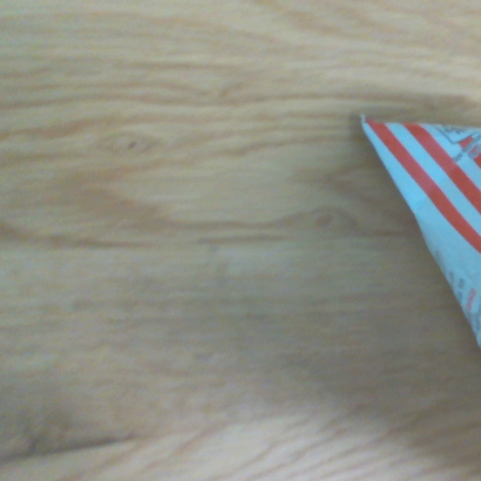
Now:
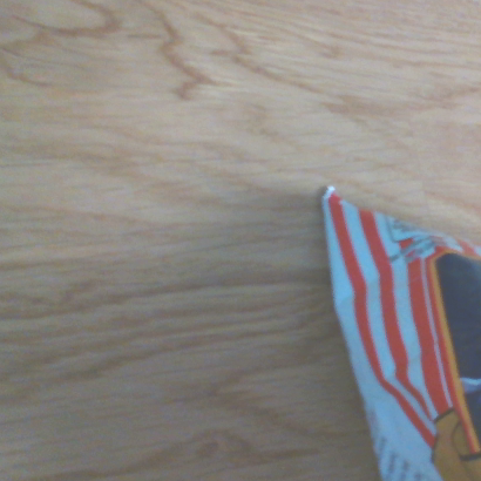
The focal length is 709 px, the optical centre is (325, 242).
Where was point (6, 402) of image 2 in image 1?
[176, 167]
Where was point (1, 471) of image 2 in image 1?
[175, 214]
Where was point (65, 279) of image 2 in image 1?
[213, 82]
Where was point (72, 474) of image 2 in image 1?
[225, 224]
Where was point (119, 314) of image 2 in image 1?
[254, 112]
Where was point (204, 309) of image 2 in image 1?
[319, 115]
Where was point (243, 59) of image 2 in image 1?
out of view
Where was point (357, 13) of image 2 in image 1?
out of view
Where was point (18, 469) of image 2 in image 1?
[186, 215]
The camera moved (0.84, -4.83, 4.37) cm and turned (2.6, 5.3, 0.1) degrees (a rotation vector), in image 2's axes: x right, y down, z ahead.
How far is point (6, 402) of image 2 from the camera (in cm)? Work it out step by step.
Same point in image 1: (176, 167)
Lens distortion: small
With the camera's turn undone = (176, 167) rotated by (-2.6, -5.3, -0.1) degrees = (107, 198)
Shift in y = 198 - 402 = -204 px
Pixels from centre = 198 - 242 = -44 px
Depth = (focal length × move down - pixels from centre × move ahead) / shift = (709 × (-4.83) - (-44) × 4.37) / (-204) = (-3424.47 - (-192.28)) / (-204) = -3232.19 / (-204) = 15.8 cm
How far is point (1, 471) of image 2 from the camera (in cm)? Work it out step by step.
Same point in image 1: (175, 214)
Lens distortion: small
With the camera's turn undone = (175, 214) rotated by (-2.6, -5.3, -0.1) degrees = (105, 246)
Shift in y = 246 - 471 = -225 px
Pixels from centre = 246 - 242 = 4 px
Depth = (focal length × move down - pixels from centre × move ahead) / shift = (709 × (-4.83) - 4 × 4.37) / (-225) = (-3424.47 - 17.48) / (-225) = -3441.95 / (-225) = 15.3 cm
